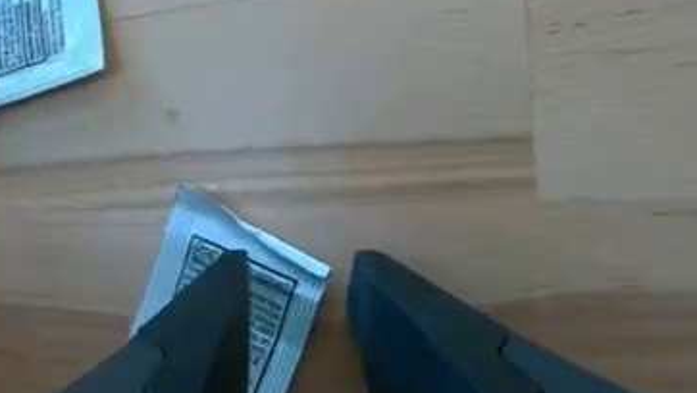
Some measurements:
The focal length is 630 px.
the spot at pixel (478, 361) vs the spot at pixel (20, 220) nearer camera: spot at pixel (478, 361)
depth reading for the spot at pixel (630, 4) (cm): 8.1
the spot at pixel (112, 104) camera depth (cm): 9.9
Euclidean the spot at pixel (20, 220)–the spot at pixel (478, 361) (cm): 7.9
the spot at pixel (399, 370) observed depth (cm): 8.1
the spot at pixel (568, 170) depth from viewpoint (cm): 8.2
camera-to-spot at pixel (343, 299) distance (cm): 8.9
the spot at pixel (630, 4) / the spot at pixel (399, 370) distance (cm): 5.3
